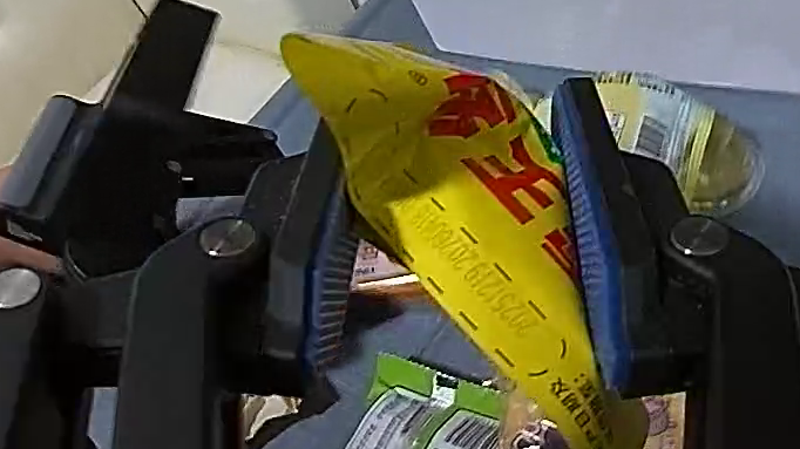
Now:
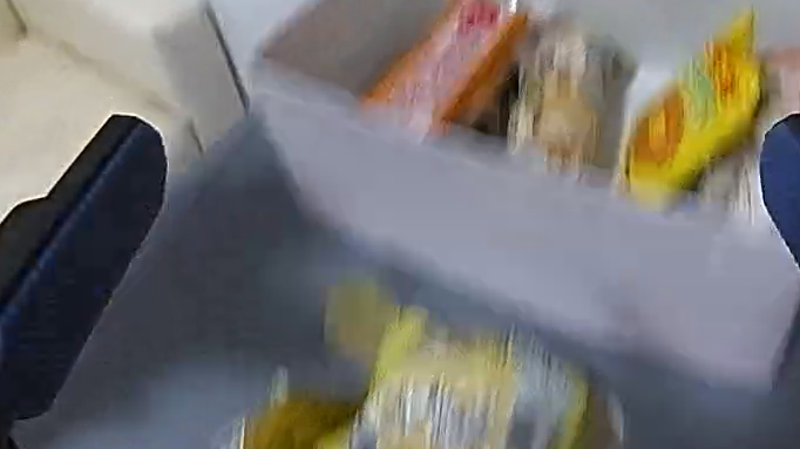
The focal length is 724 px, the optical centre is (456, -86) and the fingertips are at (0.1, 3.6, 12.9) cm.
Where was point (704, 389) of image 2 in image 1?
out of view
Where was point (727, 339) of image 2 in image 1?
out of view
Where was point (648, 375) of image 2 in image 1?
[767, 103]
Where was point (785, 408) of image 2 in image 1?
out of view
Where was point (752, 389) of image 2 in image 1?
out of view
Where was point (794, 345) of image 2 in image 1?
out of view
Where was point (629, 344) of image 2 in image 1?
[745, 79]
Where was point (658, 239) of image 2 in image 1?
out of view
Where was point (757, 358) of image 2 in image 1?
out of view
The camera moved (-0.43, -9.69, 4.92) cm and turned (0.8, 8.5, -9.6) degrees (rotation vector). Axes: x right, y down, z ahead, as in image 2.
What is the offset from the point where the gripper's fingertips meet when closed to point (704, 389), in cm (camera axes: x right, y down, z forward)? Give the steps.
In image 1: out of view, so can't triangulate
Estimated depth ≈ 25.9 cm
Right of the camera ≈ 11.1 cm
Down from the camera ≈ 21.3 cm
From the fingertips = (right, down, depth) - fingertips = (11.1, 21.3, 25.9) - (0.1, 3.6, 12.9) = (11.0, 17.7, 13.0) cm
Between the fingers? no
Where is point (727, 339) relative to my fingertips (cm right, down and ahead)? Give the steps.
In image 1: out of view, so can't triangulate
Estimated depth ≈ 24.7 cm
Right of the camera ≈ 11.3 cm
Down from the camera ≈ 17.6 cm
From the fingertips = (right, down, depth) - fingertips = (11.3, 17.6, 24.7) - (0.1, 3.6, 12.9) = (11.2, 14.0, 11.8) cm
Between the fingers? no
